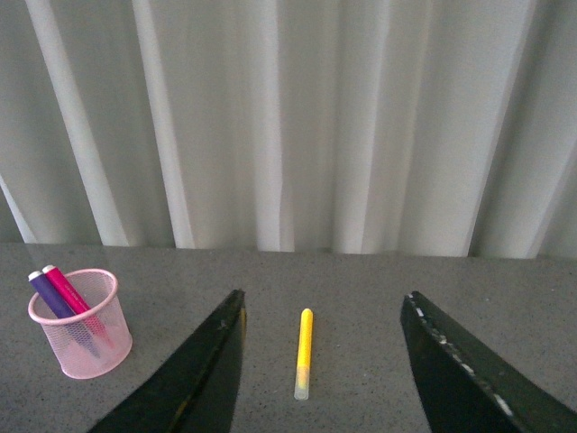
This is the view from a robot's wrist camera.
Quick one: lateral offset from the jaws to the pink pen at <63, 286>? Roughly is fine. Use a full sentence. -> The lateral shift required before the jaws line up with the pink pen at <63, 286> is 26 cm to the left.
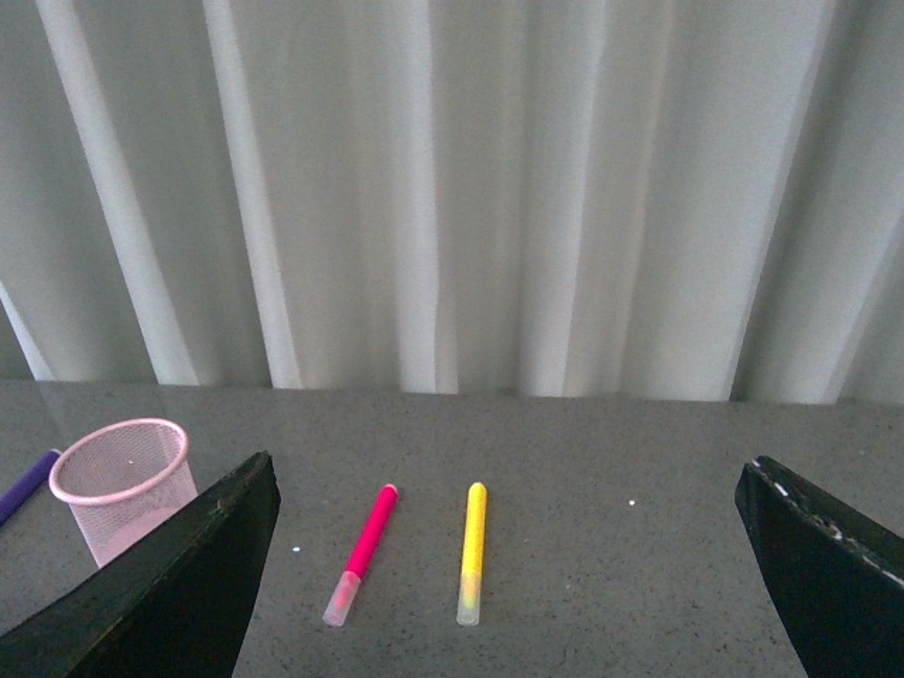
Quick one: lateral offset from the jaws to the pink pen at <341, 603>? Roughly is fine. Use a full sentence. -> The lateral shift required before the jaws line up with the pink pen at <341, 603> is 9 cm to the left.
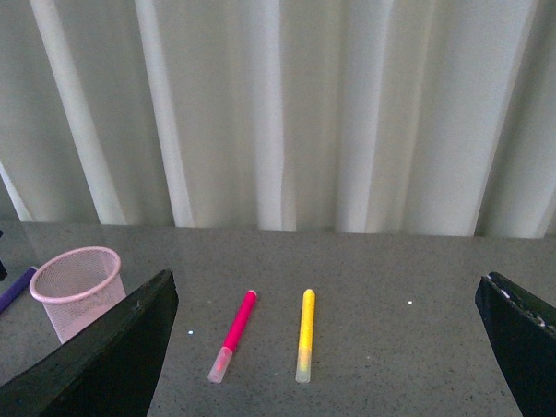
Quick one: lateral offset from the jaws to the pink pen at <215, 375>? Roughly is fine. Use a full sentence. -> The lateral shift required before the jaws line up with the pink pen at <215, 375> is 9 cm to the left.
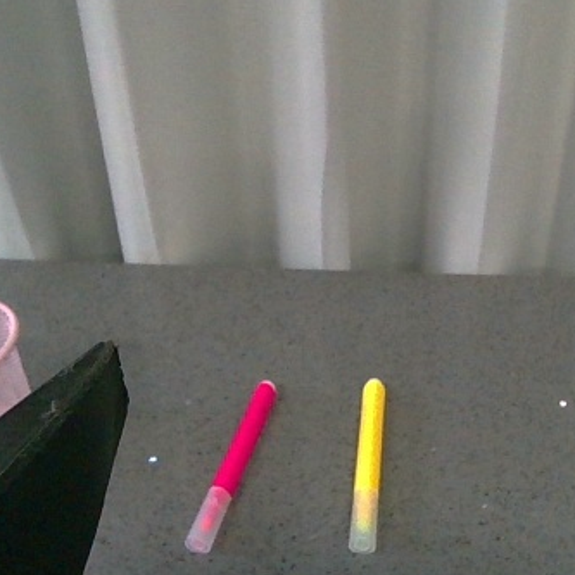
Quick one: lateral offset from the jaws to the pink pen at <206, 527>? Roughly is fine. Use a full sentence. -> The lateral shift required before the jaws line up with the pink pen at <206, 527> is 9 cm to the left.
